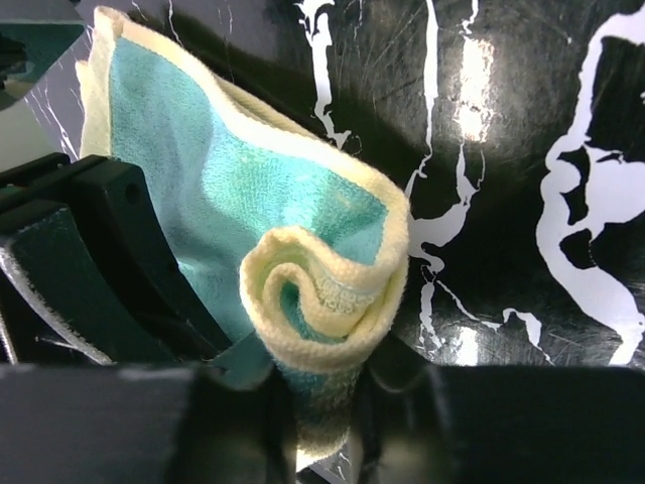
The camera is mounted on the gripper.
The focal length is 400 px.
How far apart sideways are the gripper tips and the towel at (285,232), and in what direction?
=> 0.3 in to the left
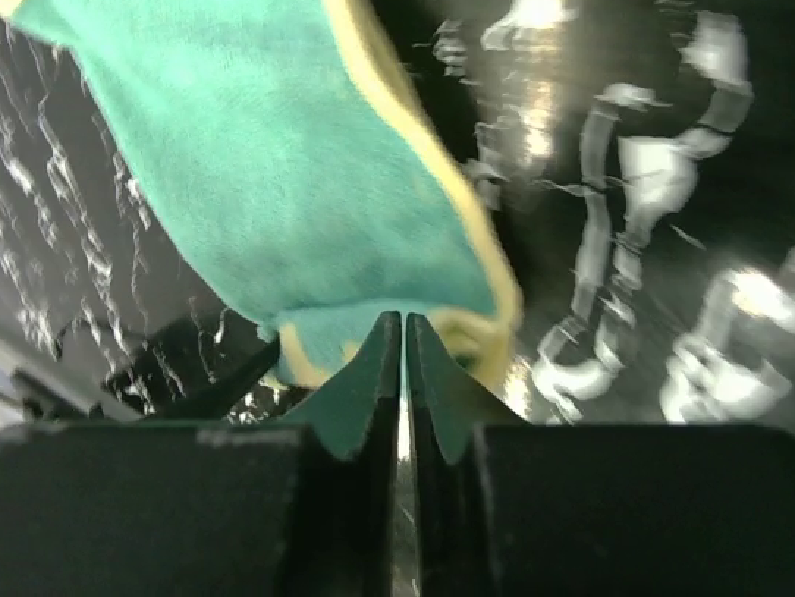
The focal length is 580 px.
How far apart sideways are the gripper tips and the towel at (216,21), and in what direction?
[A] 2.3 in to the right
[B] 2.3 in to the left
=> [B]
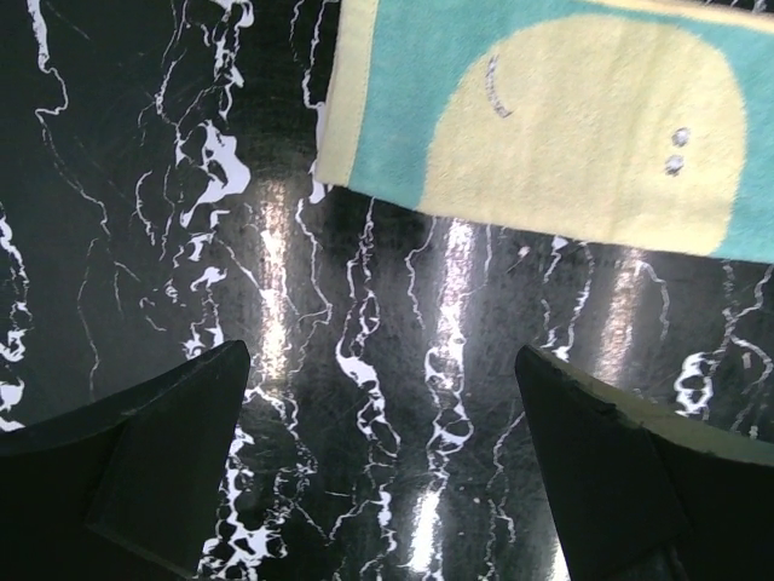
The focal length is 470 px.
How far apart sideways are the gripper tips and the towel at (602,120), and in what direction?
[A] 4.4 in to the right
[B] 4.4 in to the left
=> [A]
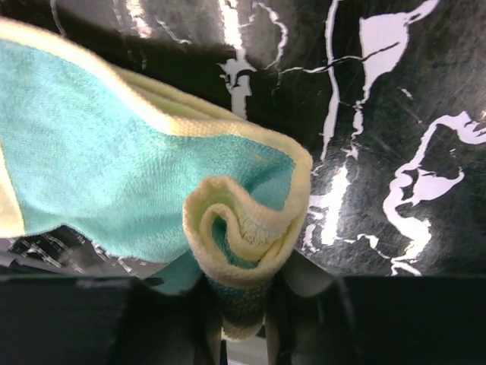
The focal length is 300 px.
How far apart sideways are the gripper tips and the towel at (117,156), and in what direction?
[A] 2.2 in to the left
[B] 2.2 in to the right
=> [A]
